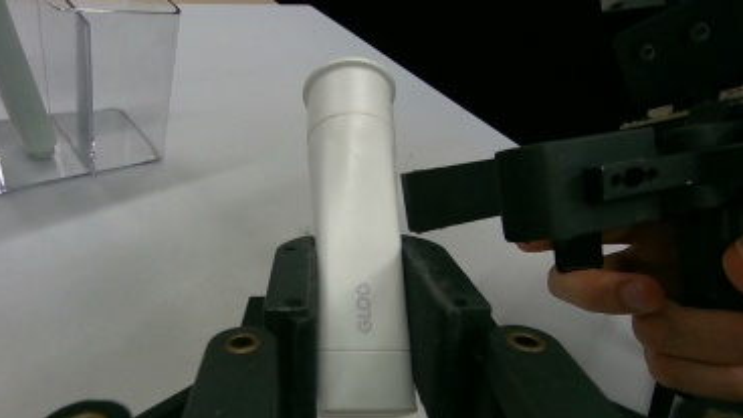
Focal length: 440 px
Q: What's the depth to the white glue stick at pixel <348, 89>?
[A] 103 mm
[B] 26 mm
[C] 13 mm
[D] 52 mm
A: [A]
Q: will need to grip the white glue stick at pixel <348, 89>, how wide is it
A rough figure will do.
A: 17 mm
